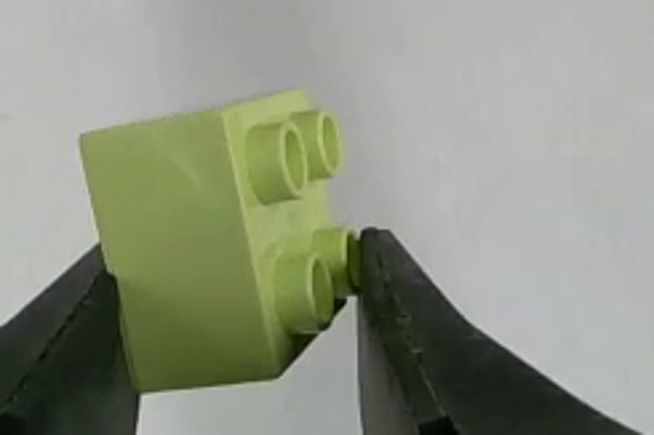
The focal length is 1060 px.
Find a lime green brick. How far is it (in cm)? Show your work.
Position in the image: (217, 249)
Edges: (204, 111), (259, 380)
Apparent span = sqrt((259 - 204)^2 + (380 - 111)^2) = 275 px
Actual span: about 3.3 cm
Distance from the camera = focal length * actual span / apparent span = 1060 * 3.3 / 275 = 12.7 cm
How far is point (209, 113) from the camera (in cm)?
12.4
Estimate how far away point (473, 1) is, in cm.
49.8
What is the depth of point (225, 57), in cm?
44.5
